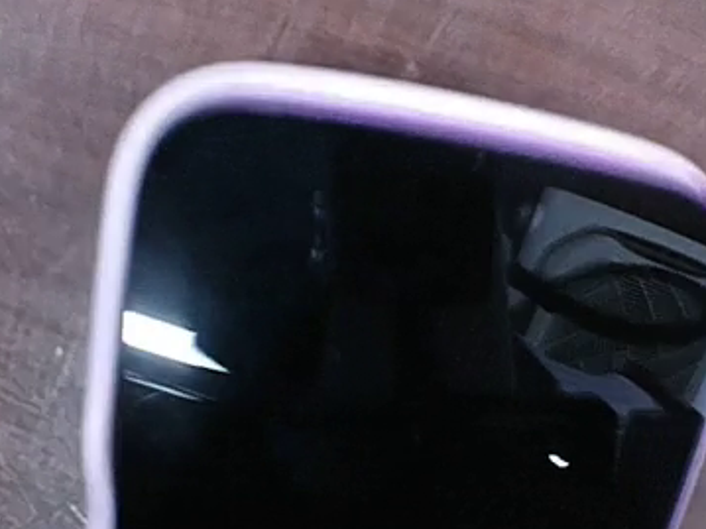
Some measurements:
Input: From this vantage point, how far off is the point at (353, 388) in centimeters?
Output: 8.2
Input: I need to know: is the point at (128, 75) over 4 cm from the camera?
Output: Yes
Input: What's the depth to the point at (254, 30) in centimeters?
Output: 8.6
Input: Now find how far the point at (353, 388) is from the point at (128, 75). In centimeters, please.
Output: 5.3
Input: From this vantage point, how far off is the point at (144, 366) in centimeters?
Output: 8.1
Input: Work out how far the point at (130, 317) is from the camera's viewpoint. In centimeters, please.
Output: 8.0
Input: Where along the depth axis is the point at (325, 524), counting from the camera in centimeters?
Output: 8.4
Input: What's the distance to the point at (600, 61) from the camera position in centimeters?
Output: 8.4
